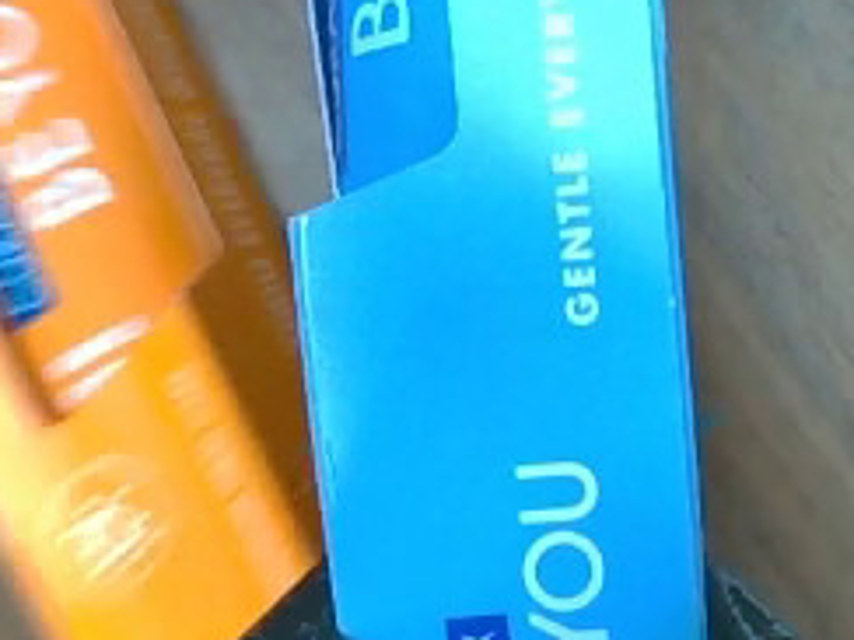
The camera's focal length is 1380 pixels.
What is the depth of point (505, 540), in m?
0.119
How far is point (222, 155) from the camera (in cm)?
18.5
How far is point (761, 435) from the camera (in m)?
0.189
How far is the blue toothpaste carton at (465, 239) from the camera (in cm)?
12.0
